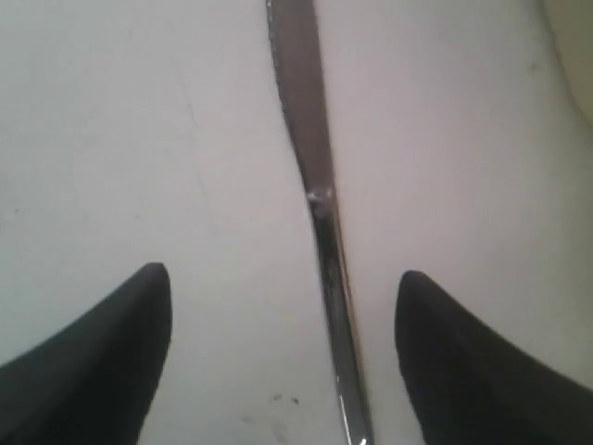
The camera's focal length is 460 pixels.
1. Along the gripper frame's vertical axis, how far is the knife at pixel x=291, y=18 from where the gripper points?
3.0 in up
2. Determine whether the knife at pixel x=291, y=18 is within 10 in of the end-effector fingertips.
yes
